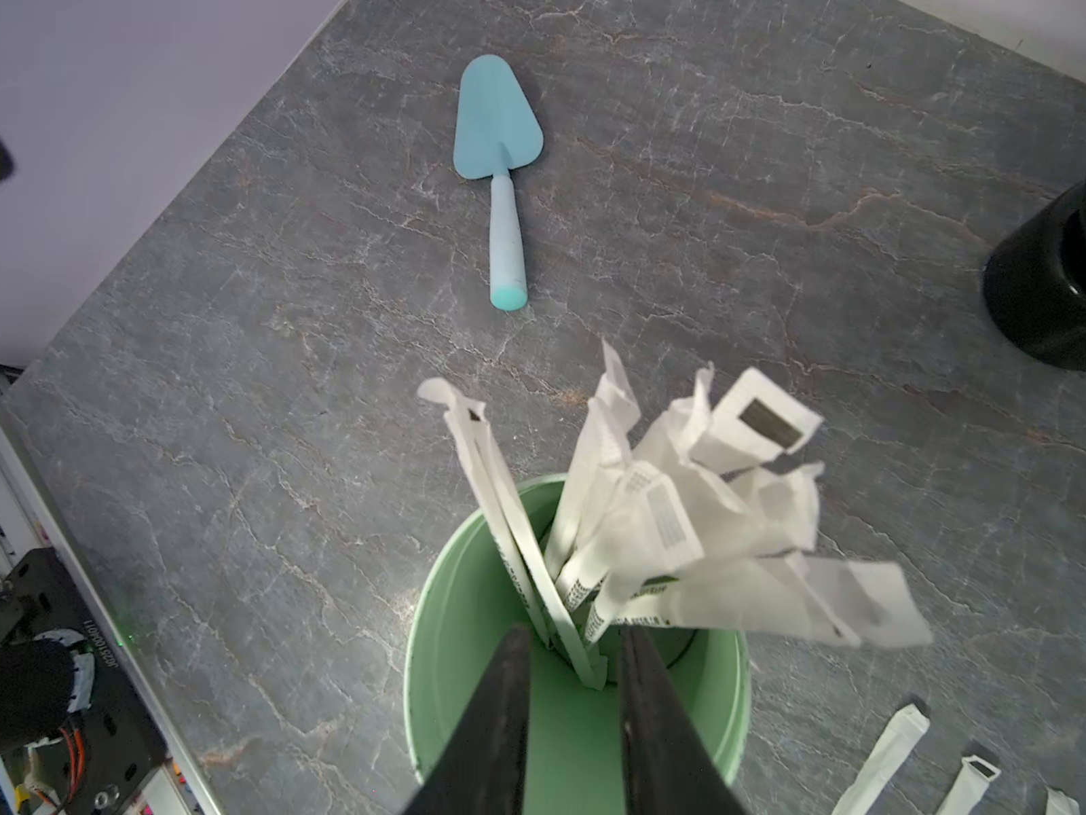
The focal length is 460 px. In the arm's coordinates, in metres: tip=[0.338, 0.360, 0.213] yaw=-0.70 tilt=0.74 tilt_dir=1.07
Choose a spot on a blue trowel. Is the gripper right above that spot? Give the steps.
Blue trowel: at (500, 148)
Going straight down, the gripper lands at: (628, 571)
Error right in the image ≈ -0.092 m
Error up in the image ≈ 0.290 m
Image right, in the arm's axes = (cos(yaw), sin(yaw)) = (cos(-0.70), sin(-0.70)) = (0.765, -0.644)
Image up, in the arm's axes = (-sin(yaw), cos(yaw)) = (0.644, 0.765)
Move = error right × image right + error up × image up = -0.092 × (0.765, -0.644) + 0.290 × (0.644, 0.765) = (0.116, 0.281) m
New position = tip + move = (0.338, 0.360) + (0.116, 0.281) = (0.454, 0.641) m
Length of the move = √(0.116² + 0.281²) = 0.304 m
Lined up (within 0.02 m)? 0.304 ≥ 0.02, so no
